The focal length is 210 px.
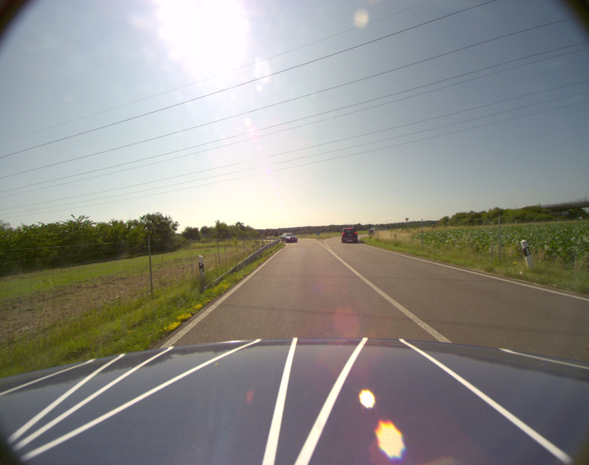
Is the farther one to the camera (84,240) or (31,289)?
(84,240)

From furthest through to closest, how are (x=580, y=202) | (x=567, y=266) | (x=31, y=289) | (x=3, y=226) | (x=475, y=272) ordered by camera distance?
1. (x=580, y=202)
2. (x=3, y=226)
3. (x=31, y=289)
4. (x=567, y=266)
5. (x=475, y=272)

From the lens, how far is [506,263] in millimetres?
7663

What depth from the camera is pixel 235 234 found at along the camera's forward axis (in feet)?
239

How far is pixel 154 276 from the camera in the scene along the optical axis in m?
14.7

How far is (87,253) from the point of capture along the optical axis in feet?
85.0

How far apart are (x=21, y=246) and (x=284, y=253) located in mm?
27143

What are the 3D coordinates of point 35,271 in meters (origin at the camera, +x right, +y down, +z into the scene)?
(-26.21, 3.72, 20.84)

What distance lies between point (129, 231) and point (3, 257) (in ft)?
43.3

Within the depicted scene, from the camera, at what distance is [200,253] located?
3000 centimetres

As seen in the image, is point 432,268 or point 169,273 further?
point 169,273

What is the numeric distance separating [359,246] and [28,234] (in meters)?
35.1

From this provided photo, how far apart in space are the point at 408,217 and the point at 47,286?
50.1 metres

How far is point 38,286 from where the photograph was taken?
13.9 m

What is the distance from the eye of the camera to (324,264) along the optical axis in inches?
400

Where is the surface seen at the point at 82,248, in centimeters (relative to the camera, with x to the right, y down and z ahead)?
(-2697, 179, 2619)

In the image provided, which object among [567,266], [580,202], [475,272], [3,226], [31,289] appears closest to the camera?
[475,272]

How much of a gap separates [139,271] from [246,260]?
519 inches

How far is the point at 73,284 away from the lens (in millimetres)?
14040

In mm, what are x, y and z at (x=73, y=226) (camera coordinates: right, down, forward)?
(-26538, -1036, 24679)

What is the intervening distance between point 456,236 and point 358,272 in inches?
588

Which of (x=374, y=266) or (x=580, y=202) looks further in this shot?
(x=580, y=202)

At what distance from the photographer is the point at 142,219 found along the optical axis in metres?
38.6
